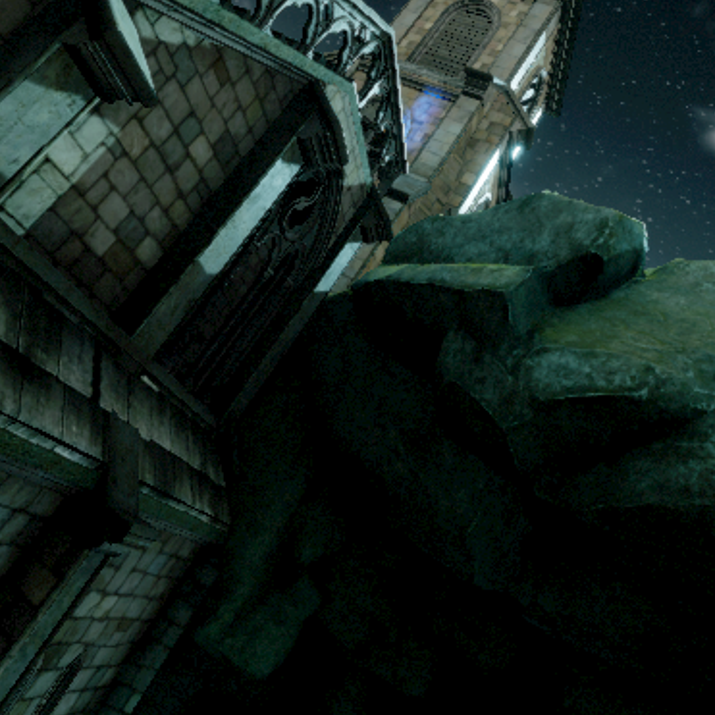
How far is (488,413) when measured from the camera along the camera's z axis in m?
7.60

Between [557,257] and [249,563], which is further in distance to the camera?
[249,563]

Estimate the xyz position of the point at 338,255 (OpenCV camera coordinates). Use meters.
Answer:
(-0.31, -1.93, 11.35)

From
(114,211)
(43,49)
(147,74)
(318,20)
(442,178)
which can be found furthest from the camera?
(442,178)

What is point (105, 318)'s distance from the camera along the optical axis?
22.6ft

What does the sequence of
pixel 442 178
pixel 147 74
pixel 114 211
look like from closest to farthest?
pixel 147 74, pixel 114 211, pixel 442 178

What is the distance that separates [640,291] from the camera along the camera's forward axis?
307 inches

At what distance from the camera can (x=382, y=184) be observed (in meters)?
12.6

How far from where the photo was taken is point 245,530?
10452 mm

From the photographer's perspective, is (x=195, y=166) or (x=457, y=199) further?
(x=457, y=199)

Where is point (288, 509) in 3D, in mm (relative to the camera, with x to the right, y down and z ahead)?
(-1108, 2498, 10602)

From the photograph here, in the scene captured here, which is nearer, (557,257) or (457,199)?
(557,257)

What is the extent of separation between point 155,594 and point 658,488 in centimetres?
731

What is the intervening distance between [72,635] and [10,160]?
5.96m

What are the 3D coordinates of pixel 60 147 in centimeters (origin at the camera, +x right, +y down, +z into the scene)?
(-282, -203, 594)

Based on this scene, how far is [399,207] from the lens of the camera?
51.6ft

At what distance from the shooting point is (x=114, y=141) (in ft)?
21.1

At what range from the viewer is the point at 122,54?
4.98 m

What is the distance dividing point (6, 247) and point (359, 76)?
1559cm

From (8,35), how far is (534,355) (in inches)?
242

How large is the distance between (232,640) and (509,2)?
20.7 meters

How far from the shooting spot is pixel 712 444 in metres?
6.21

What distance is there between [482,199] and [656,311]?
1215 centimetres
